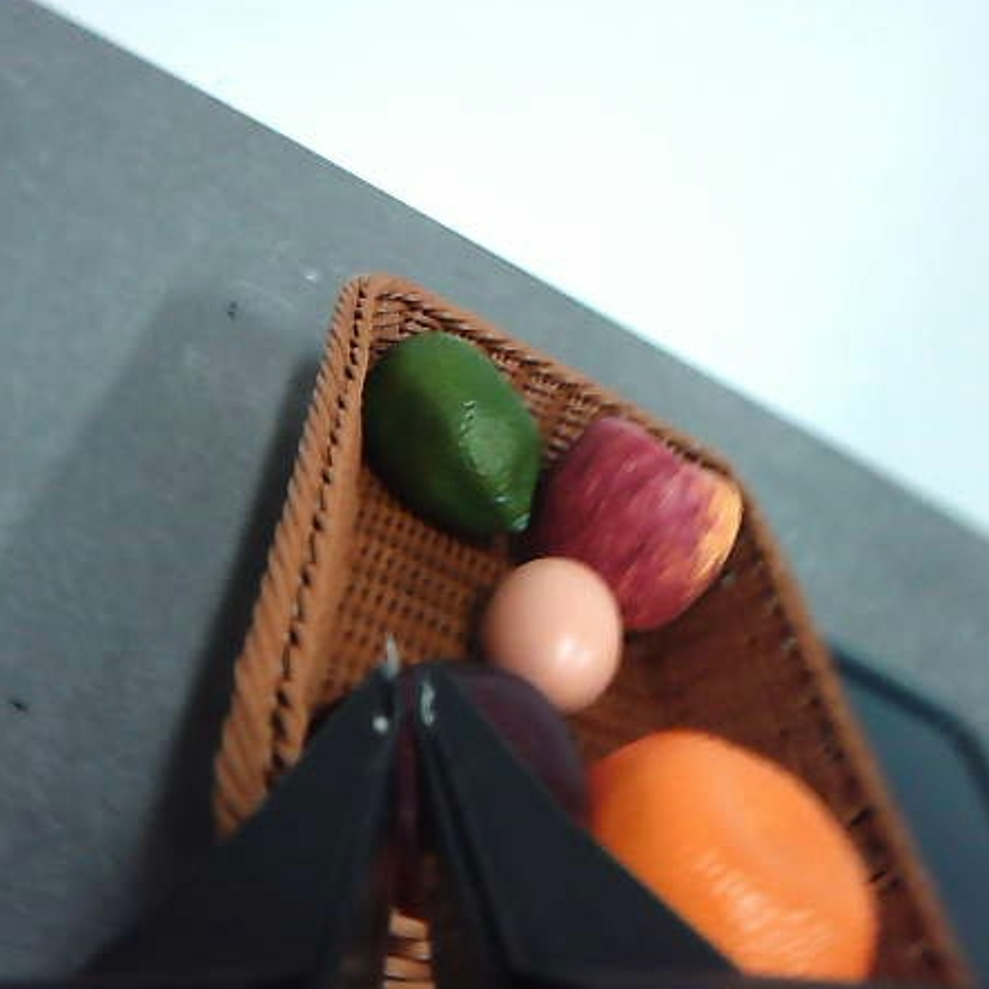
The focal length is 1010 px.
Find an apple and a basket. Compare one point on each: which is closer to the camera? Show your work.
Apple: pixel (638, 517), depth ≈ 35.1 cm
Basket: pixel (319, 589), depth ≈ 23.2 cm
Depths: 23.2 < 35.1
Closer to the camera: basket
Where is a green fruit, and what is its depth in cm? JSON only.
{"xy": [451, 435], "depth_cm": 35.9}
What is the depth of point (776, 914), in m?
0.223
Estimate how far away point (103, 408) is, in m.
0.353
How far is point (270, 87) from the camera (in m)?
0.677
